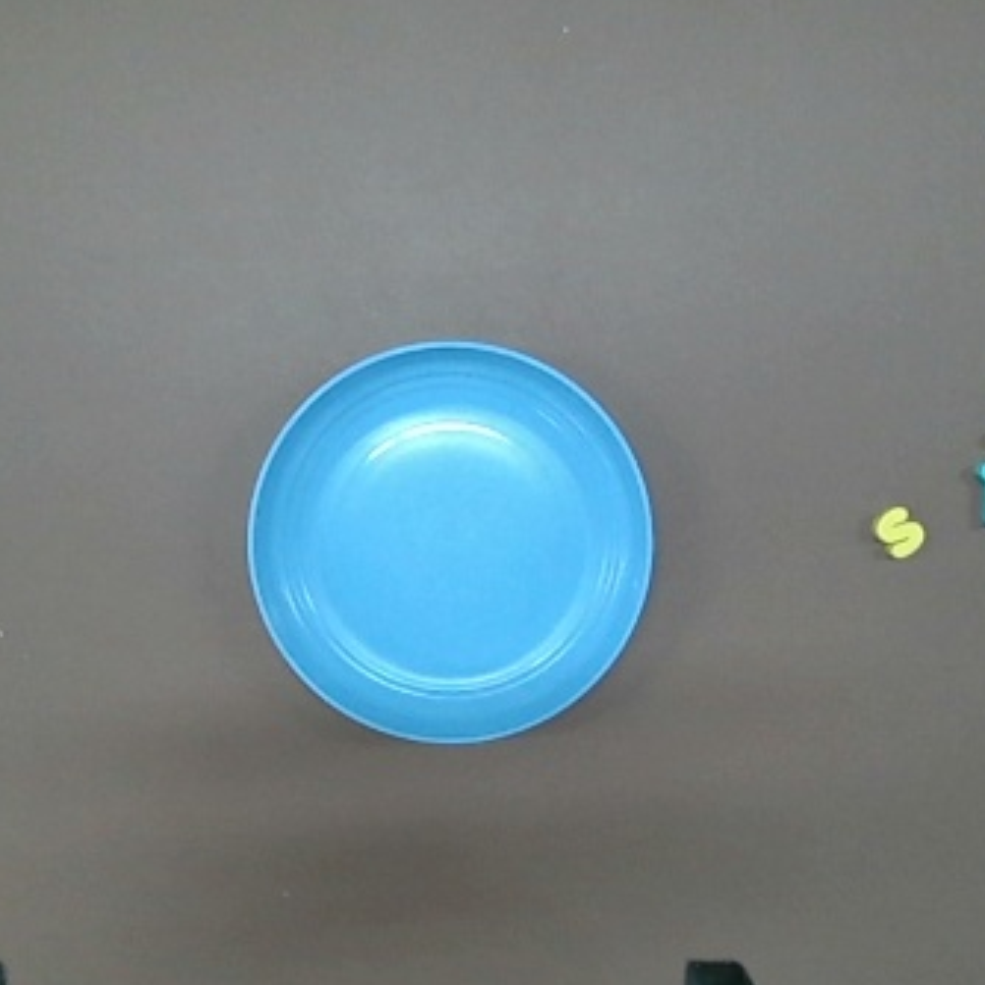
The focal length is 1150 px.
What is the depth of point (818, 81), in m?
0.55
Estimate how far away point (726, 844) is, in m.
0.59
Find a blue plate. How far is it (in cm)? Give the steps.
Location: (449, 514)
Opposite edges: (249, 542), (650, 542)
Size in pixels = 650 - 249 = 401 px
Actual size ≈ 19.5 cm
Depth = focal length * actual size / size in pixels = 1150 * 19.5 / 401 = 55.9 cm
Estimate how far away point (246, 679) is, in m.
0.59
